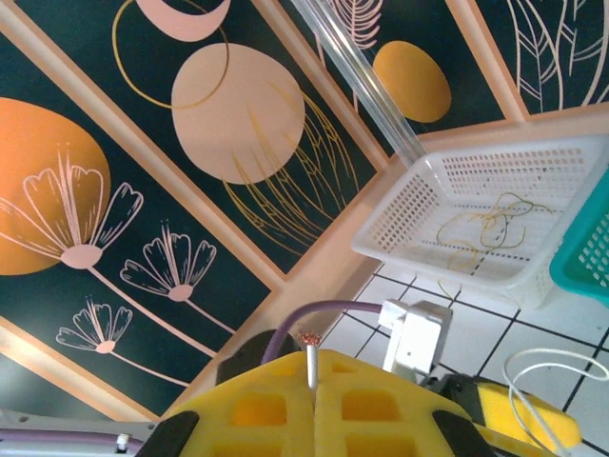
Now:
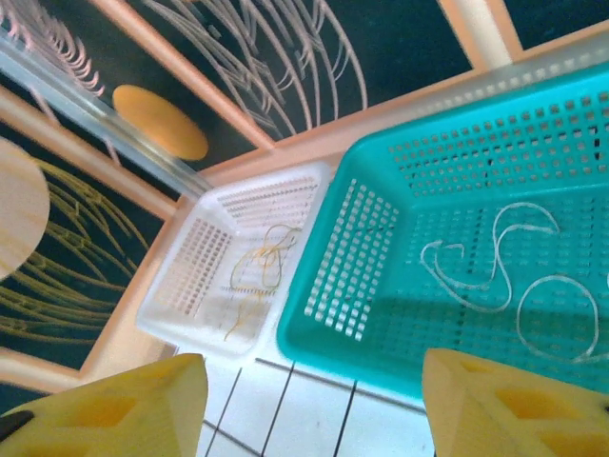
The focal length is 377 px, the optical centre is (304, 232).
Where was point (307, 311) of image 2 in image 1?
[581, 258]
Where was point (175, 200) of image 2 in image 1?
[389, 156]
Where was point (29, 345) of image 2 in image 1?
[261, 240]
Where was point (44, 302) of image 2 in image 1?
[278, 210]
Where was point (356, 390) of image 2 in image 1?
[602, 349]
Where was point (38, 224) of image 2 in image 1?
[291, 145]
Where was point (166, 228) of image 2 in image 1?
[376, 178]
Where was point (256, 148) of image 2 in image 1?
[502, 118]
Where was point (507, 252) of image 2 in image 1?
out of view
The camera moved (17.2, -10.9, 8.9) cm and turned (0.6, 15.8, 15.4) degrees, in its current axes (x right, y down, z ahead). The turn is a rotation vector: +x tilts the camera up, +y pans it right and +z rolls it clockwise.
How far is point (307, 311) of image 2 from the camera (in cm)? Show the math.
In image 1: (581, 258)
Lens distortion: small
Corrected for the turn = (581, 258) rotated by (-0.6, -15.8, -15.4) degrees = (444, 207)
Disparity in x = 444 - 307 = 137 px
Pixels from centre = 444 - 304 = 140 px
Depth = (focal length * move right - pixels from centre * move ahead) / disparity = (377 * 17.2 - 140 * 8.9) / 137 = (6484.4 - 1246) / 137 = 5238.4 / 137 = 38.2 cm
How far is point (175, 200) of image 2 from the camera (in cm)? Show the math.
In image 1: (389, 156)
Lens distortion: small
Corrected for the turn = (389, 156) rotated by (-0.6, -15.8, -15.4) degrees = (263, 156)
Disparity in x = 263 - 175 = 88 px
Pixels from centre = 263 - 304 = -41 px
Depth = (focal length * move right - pixels from centre * move ahead) / disparity = (377 * 17.2 - (-41) * 8.9) / 88 = (6484.4 - (-364.9)) / 88 = 6849.3 / 88 = 77.8 cm
